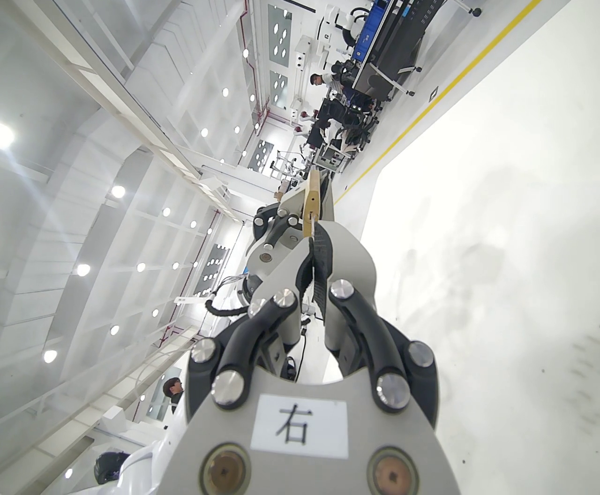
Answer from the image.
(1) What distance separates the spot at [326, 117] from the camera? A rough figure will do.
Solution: That's 430 centimeters.
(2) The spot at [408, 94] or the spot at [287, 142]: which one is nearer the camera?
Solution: The spot at [408, 94], it seems.
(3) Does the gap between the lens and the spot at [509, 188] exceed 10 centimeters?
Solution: yes
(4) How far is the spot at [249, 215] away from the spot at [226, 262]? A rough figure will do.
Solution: Straight line: 142 centimeters.
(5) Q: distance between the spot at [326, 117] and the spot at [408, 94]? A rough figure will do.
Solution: They're about 176 centimeters apart.
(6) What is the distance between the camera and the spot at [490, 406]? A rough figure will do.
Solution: I'd estimate 16 centimeters.
